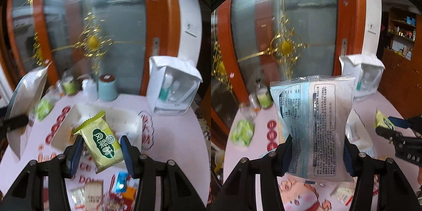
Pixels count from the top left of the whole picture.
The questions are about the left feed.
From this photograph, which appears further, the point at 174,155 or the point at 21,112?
the point at 174,155

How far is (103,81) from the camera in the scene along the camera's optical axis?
528 mm

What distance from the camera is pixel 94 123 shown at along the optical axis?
118 mm

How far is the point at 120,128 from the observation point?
0.447 meters

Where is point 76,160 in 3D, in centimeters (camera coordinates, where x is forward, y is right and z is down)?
(8.1, -2.7, 5.2)

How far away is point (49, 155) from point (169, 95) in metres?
0.634

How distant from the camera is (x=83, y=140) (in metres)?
0.111

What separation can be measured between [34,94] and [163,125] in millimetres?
529

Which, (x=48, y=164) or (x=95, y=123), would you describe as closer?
(x=48, y=164)

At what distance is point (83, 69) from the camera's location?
626 millimetres

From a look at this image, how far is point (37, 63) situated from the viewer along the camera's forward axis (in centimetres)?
64.9

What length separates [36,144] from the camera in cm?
38.7

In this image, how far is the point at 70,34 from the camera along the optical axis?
1.524ft

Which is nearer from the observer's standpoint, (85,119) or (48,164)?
(48,164)

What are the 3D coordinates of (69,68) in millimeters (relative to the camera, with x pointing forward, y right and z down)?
(634, -250, -266)

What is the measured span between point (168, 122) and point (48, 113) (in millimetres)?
706
